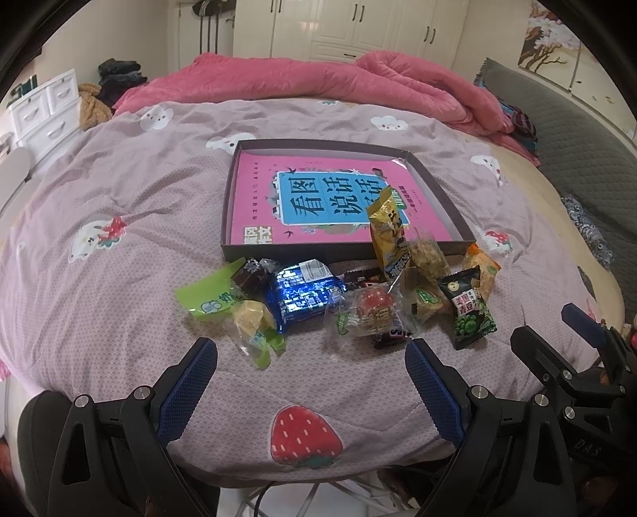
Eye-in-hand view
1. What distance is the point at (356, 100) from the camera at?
The point at (356, 100) sits about 67.4 centimeters away.
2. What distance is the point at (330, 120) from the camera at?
The point at (330, 120) sits about 44.6 centimeters away.
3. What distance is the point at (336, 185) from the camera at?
The point at (336, 185) sits about 33.4 centimeters away.
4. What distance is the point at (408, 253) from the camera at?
The point at (408, 253) sits about 22.4 centimeters away.
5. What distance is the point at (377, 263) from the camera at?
The point at (377, 263) sits about 25.6 centimeters away.
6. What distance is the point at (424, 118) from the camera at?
The point at (424, 118) sits about 51.4 centimeters away.
